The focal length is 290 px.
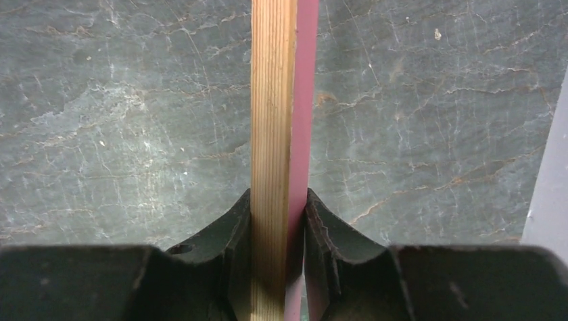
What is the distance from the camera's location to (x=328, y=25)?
264mm

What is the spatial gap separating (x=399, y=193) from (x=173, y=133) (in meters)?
0.24

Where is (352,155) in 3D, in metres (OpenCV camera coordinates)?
(0.071, -0.006, 0.301)

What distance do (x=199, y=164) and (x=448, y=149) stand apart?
0.855 ft

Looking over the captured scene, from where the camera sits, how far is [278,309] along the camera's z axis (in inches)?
4.56

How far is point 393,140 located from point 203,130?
19.2 cm

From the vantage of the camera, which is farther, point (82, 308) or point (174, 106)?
point (174, 106)

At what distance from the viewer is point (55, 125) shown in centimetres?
26.0

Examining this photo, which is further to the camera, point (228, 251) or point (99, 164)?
point (99, 164)

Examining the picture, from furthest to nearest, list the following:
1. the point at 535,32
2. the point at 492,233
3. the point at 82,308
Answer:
1. the point at 492,233
2. the point at 535,32
3. the point at 82,308

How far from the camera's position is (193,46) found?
256mm

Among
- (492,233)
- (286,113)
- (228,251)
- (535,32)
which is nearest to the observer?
(228,251)

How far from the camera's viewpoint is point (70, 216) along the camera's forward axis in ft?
0.93

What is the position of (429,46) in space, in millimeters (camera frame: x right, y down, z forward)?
(140, -109, 280)

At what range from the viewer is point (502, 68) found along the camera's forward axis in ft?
0.97

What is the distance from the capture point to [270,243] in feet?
0.37

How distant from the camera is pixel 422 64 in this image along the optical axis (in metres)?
0.28

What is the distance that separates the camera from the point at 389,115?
0.29m

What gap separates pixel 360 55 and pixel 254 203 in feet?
0.71

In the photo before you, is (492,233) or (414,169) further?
(492,233)

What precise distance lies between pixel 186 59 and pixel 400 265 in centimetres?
26.6

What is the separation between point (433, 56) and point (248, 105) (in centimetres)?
18.6

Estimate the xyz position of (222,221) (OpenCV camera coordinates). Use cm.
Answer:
(-2.0, 2.0, 9.7)
